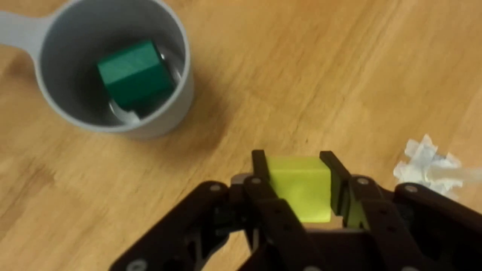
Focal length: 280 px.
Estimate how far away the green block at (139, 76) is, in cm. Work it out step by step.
Physical span ≈ 4.0 cm
Opposite edges: (107, 90), (165, 65)
Apparent span = √((165 - 107)² + (90 - 65)²) = 63 px
Distance from the camera = focal length · physical span / apparent span = 280 · 4.0 / 63 = 17.8 cm
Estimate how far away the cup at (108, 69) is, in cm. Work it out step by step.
Physical span ≈ 8.9 cm
Opposite edges: (35, 69), (191, 69)
Apparent span = 191 - 35 = 156 px
Distance from the camera = focal length · physical span / apparent span = 280 · 8.9 / 156 = 16.0 cm
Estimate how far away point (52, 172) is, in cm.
20.2
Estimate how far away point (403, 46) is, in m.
0.22
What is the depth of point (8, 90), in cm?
21.3
